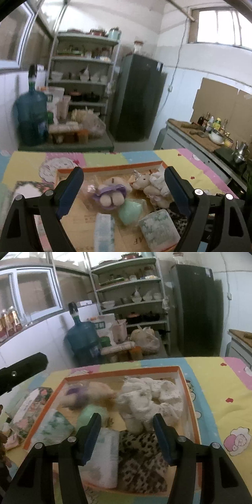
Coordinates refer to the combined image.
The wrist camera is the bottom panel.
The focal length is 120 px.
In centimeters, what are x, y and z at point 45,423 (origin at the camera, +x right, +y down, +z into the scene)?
(-13.3, 7.2, 15.2)

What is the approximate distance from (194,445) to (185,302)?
5.742ft

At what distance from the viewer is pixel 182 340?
64.51 inches

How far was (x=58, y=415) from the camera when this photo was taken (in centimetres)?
17.1

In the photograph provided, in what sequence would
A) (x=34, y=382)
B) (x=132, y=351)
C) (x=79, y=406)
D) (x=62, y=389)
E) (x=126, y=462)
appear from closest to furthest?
(x=126, y=462) < (x=79, y=406) < (x=62, y=389) < (x=34, y=382) < (x=132, y=351)

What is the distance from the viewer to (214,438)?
128 mm

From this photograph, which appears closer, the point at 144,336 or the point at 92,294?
the point at 144,336

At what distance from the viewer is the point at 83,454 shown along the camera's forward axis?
62mm

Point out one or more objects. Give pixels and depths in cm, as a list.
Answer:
- orange-rimmed box (123, 371): 27.0 cm

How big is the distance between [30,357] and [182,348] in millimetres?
1975

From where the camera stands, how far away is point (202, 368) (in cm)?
26.6

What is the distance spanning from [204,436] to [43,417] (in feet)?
1.050

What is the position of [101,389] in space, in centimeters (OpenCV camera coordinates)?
(-4.4, 2.0, 21.2)

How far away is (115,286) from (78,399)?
185.8 cm

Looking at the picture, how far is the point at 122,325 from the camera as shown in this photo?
127.9cm

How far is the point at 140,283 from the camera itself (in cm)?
144.7

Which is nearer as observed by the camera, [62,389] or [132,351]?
[62,389]

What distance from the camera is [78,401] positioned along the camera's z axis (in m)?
0.186
